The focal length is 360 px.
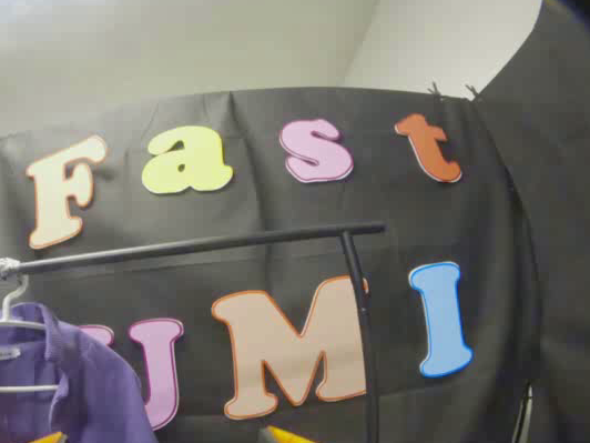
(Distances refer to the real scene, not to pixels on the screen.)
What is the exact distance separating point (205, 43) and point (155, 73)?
0.337 metres

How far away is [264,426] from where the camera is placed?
0.628m

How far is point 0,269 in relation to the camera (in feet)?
1.073

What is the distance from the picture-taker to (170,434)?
585 mm

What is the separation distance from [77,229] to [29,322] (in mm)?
496

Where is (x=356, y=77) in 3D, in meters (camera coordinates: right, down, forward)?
(0.443, -0.974, 1.973)

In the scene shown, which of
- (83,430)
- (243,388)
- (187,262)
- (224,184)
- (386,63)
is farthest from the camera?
(386,63)

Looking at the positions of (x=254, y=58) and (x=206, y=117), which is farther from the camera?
(x=254, y=58)

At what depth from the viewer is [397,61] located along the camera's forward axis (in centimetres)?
160.5

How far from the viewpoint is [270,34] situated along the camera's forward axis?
5.727 ft

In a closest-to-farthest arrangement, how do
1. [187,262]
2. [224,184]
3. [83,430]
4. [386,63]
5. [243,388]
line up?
[83,430] < [243,388] < [187,262] < [224,184] < [386,63]

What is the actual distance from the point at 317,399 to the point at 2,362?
0.612 meters

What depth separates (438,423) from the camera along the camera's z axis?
67.8cm

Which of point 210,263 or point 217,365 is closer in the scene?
point 217,365

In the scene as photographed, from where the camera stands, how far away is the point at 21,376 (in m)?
0.294

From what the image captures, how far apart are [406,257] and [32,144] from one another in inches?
45.74

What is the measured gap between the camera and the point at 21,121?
1.030 meters

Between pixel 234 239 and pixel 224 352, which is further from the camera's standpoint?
pixel 224 352

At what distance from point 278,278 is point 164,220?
1.032 ft

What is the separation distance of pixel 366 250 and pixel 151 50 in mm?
1599

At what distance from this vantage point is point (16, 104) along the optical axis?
111.6cm

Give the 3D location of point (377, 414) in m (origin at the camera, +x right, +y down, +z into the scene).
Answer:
(0.133, 0.270, 0.402)

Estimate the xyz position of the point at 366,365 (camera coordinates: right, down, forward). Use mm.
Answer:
(107, 202, 430)
